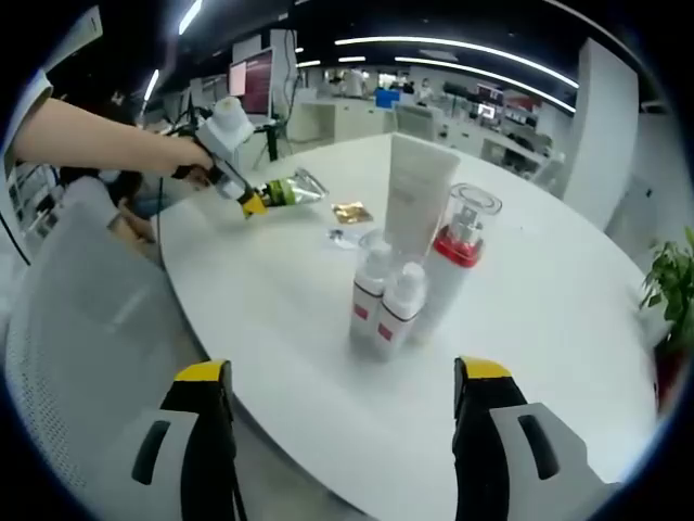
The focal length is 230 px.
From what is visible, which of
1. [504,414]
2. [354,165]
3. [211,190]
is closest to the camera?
[504,414]

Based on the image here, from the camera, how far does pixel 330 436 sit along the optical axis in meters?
0.163

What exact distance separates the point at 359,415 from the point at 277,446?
0.085 meters

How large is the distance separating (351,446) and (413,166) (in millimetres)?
244

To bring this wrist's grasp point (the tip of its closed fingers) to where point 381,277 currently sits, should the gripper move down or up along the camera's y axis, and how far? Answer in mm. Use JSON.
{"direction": "up", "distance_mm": 44}

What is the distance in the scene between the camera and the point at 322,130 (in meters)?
2.976

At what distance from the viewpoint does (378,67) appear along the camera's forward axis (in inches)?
147.75

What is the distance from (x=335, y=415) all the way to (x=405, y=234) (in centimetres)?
17.8

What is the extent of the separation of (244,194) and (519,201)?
757 mm

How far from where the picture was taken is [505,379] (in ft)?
0.227

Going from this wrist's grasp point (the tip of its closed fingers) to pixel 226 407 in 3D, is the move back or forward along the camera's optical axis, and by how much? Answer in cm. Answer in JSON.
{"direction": "back", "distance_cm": 5.4}

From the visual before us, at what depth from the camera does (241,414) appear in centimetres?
17.9

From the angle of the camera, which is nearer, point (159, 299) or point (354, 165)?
point (159, 299)

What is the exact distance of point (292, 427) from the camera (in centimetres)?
16.8

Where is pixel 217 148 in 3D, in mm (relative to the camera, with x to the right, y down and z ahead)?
(-171, -155, 254)

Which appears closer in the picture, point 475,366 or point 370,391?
point 475,366

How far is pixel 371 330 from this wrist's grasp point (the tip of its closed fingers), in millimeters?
84

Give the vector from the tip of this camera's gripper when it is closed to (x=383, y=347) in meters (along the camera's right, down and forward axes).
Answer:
(0.027, 0.026, 0.077)

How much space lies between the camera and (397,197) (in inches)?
7.38

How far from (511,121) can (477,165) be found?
4.314 m

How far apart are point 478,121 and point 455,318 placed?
515.0 cm

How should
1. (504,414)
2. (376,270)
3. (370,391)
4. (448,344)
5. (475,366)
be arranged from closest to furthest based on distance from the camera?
(504,414) → (475,366) → (376,270) → (370,391) → (448,344)

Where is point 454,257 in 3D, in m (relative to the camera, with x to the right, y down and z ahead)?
(0.082, -0.003, 0.155)

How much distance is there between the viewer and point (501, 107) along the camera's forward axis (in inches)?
118.35

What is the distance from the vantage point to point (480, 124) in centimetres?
348.6

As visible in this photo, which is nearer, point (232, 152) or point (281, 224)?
point (232, 152)

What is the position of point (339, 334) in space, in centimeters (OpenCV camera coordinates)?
(-0.3, 8.0, 24.5)
